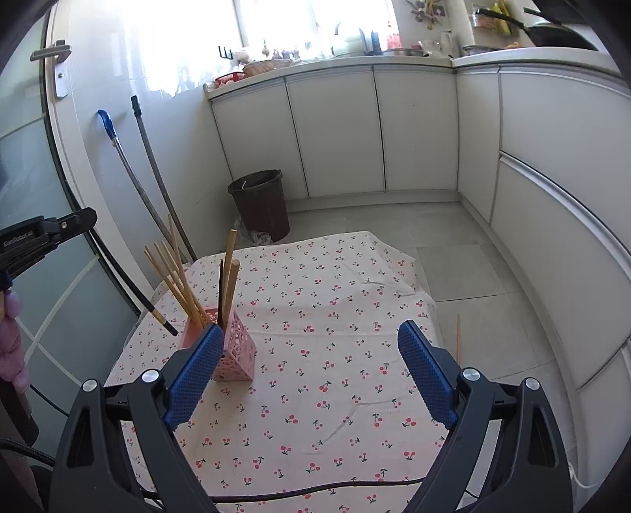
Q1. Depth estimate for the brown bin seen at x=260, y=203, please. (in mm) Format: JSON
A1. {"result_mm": 1013}

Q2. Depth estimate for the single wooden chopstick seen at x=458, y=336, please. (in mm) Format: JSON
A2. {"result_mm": 579}

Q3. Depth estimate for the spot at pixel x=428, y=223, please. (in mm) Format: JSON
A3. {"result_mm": 1046}

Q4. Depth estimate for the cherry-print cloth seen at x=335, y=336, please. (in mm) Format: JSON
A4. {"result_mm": 372}

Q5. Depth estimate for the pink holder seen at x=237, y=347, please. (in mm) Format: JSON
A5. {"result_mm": 309}

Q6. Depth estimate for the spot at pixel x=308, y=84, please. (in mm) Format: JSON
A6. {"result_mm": 894}

